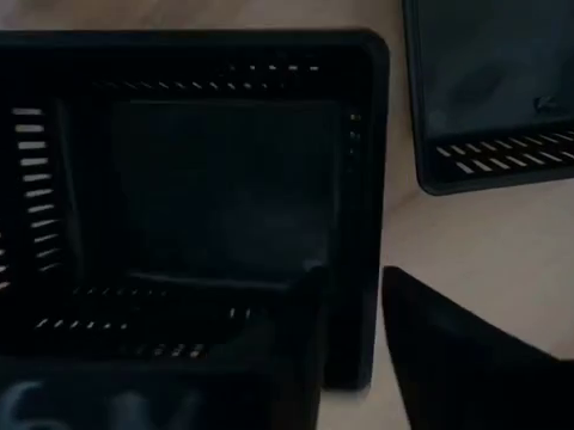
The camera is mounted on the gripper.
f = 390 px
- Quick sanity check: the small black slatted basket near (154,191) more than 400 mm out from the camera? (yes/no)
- No.
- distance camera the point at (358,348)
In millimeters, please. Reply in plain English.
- The z-distance from the camera to the point at (358,348) is 131 mm.
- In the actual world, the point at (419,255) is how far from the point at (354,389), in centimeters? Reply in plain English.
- Measured in 3D, the distance from the point at (419,255) to the point at (354,389) is 8.6 cm.
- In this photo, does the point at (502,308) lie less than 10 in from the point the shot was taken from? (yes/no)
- Yes.
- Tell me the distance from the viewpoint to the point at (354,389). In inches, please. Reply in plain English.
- Relative to the camera, the point at (354,389) sits at a depth of 5.2 in.
